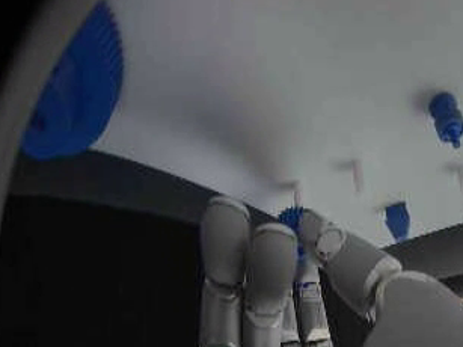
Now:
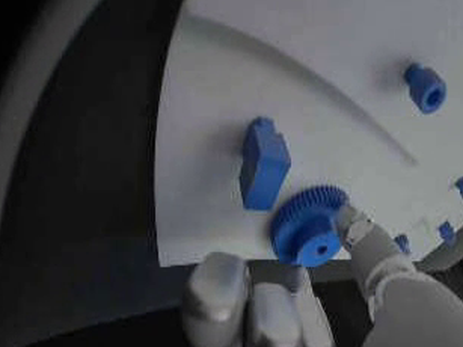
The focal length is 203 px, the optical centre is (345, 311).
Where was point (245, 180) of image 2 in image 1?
moved
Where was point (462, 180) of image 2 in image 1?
[445, 98]
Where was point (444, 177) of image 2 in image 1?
[403, 50]
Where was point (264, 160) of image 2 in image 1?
moved
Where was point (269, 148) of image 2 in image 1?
moved
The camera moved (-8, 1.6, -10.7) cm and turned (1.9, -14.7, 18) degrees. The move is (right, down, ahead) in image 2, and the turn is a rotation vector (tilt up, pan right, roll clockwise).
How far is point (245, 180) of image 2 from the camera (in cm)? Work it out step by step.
Match in image 1: it moved, so can't triangulate
Depth ≈ 6.6 cm
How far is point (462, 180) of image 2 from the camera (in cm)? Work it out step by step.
Match in image 1: (445, 98)
Lens distortion: too large to triangulate
Depth ≈ 16.6 cm
